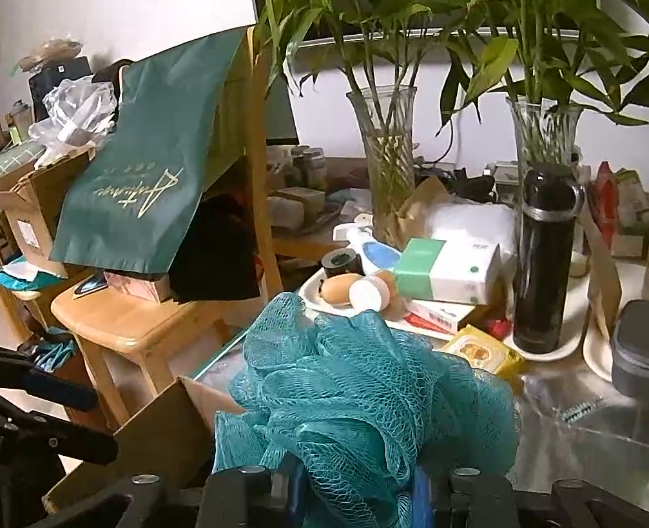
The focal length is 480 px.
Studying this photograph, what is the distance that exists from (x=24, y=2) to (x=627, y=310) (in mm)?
2788

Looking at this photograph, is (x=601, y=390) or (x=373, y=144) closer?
(x=601, y=390)

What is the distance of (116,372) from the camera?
4.217 feet

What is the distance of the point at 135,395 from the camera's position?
1289mm

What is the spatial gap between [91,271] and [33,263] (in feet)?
1.011

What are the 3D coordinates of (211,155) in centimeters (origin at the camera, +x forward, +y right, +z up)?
(89.9, -21.7, 21.1)

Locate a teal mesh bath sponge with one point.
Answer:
(365, 397)

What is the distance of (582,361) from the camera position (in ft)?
1.771

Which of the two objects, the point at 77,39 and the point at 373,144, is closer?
the point at 373,144

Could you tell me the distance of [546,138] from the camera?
0.573 meters

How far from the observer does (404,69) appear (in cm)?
66.1

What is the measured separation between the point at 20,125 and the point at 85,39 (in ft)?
1.526

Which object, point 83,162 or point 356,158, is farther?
point 356,158

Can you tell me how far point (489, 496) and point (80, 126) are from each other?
4.156 feet

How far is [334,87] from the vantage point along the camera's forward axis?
136.5 cm

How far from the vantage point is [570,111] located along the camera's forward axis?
0.545 m

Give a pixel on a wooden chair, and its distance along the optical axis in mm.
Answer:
[140,326], 836 mm

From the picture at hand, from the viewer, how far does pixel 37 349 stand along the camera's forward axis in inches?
43.25

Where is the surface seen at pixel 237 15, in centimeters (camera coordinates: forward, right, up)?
(135.9, -27.9, 78.4)
